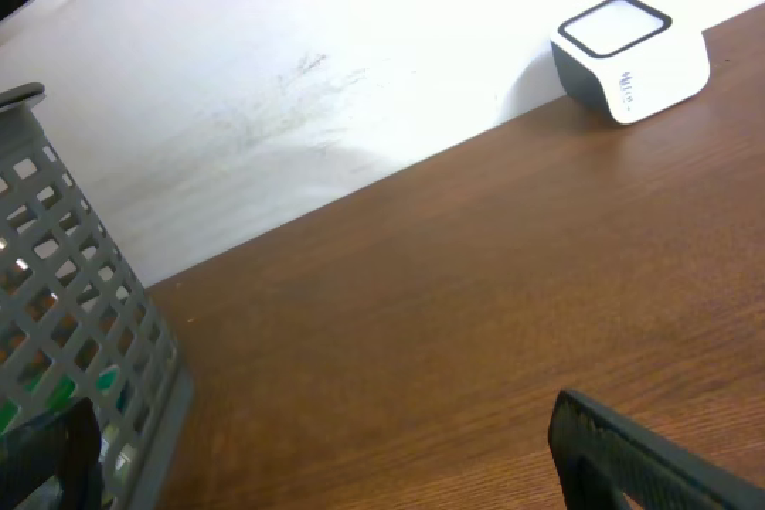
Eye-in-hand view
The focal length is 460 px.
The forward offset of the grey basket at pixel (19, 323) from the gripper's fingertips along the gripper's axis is 15.8 centimeters.
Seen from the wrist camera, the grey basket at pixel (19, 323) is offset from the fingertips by 18.6 centimeters to the left.
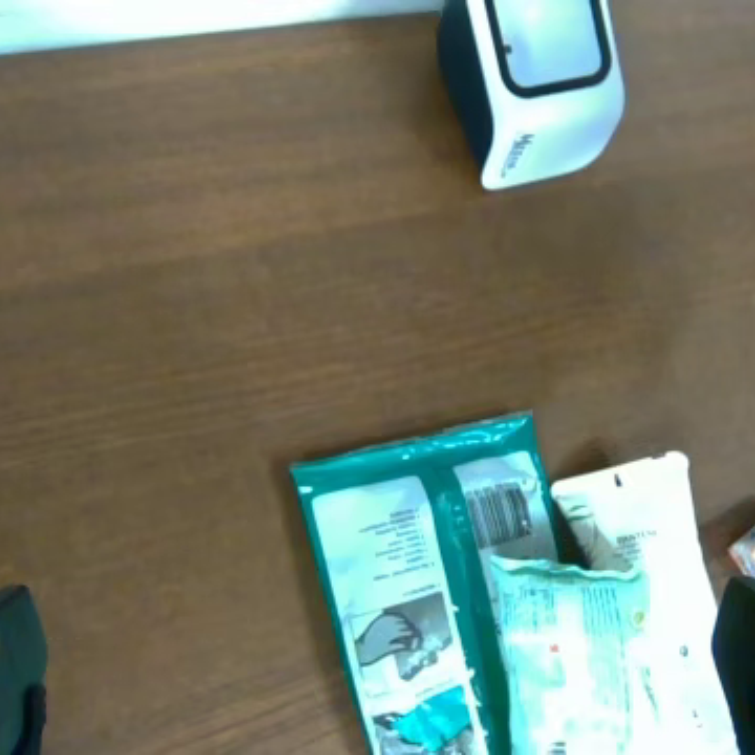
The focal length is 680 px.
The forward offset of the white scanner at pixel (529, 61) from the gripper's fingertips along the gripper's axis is 35.8 centimeters.
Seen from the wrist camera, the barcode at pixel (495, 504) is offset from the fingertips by 6.2 centimeters to the right.
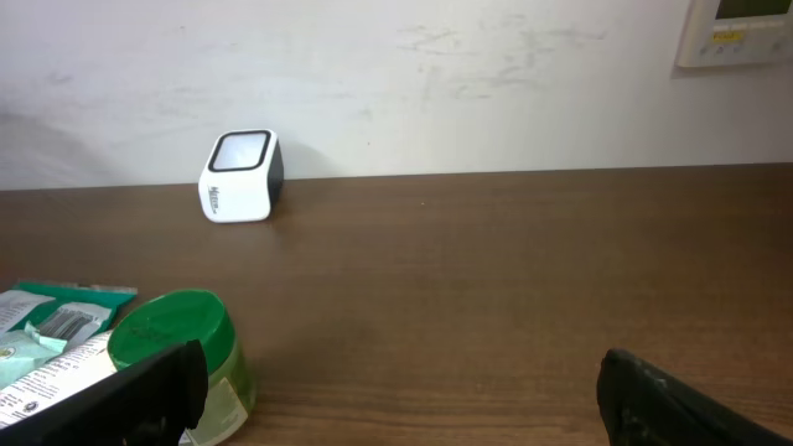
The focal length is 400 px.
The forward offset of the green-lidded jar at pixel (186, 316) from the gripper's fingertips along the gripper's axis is 12.4 centimeters.
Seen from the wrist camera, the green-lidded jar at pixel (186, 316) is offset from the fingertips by 12.6 centimeters to the left.
